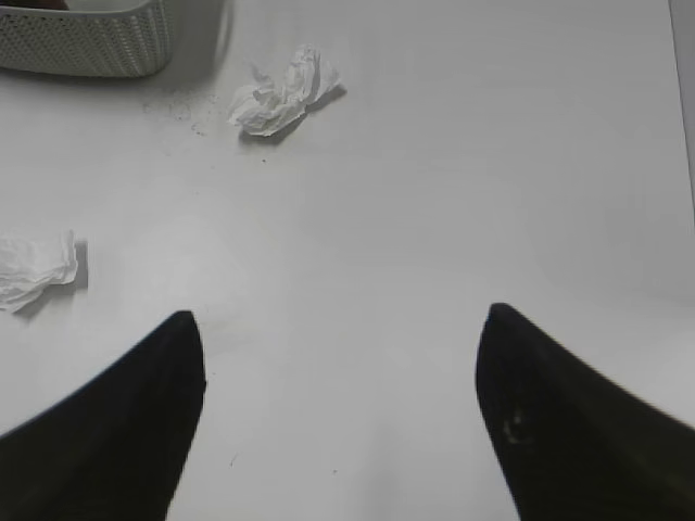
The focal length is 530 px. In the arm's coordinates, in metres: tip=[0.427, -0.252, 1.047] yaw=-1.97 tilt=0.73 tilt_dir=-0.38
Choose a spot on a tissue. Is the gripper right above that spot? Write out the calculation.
Tissue: at (264, 107)
Where the gripper would land: (347, 389)
Gap right in the image ≈ -0.059 m
Gap up in the image ≈ 0.204 m
Image right, in the arm's axes = (cos(yaw), sin(yaw)) = (cos(-1.97), sin(-1.97)) = (-0.389, -0.921)
Image up, in the arm's axes = (-sin(yaw), cos(yaw)) = (0.921, -0.389)
Move = gap right * image right + gap up * image up = -0.059 * (-0.389, -0.921) + 0.204 * (0.921, -0.389) = (0.211, -0.025) m
Target = tip + move = (0.427, -0.252) + (0.211, -0.025) = (0.638, -0.277) m
Distance to move = sqrt(0.211^2 + (-0.025)^2) = 0.212 m
Lined up (within 0.02 m)? 0.212 >= 0.02, so no
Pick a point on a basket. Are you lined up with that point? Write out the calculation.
Basket: at (116, 43)
Where the gripper would land: (347, 389)
Gap right in the image ≈ -0.157 m
Gap up in the image ≈ 0.233 m
Image right, in the arm's axes = (cos(yaw), sin(yaw)) = (cos(-1.97), sin(-1.97)) = (-0.389, -0.921)
Image up, in the arm's axes = (-sin(yaw), cos(yaw)) = (0.921, -0.389)
Move = gap right * image right + gap up * image up = -0.157 * (-0.389, -0.921) + 0.233 * (0.921, -0.389) = (0.276, 0.054) m
Target = tip + move = (0.427, -0.252) + (0.276, 0.054) = (0.703, -0.198) m
Distance to move = sqrt(0.276^2 + 0.054^2) = 0.281 m
Lined up (within 0.02 m)? 0.281 >= 0.02, so no
